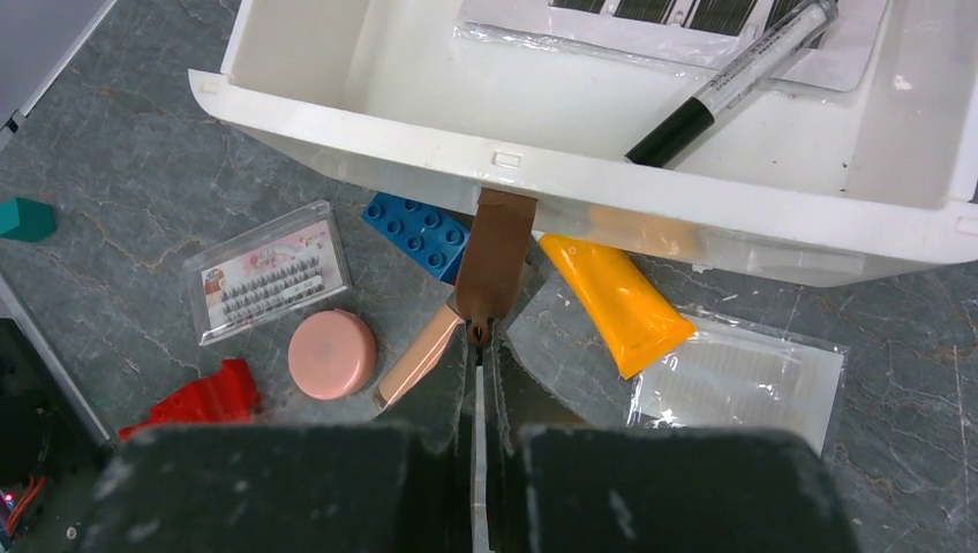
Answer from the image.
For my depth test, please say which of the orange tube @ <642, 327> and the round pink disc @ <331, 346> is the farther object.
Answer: round pink disc
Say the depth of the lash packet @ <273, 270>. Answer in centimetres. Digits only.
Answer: 34.2
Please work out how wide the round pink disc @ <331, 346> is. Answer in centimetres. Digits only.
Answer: 5.6
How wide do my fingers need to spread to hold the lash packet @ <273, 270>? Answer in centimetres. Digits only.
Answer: 6.2
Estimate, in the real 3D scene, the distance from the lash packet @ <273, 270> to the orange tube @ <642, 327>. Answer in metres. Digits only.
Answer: 0.244
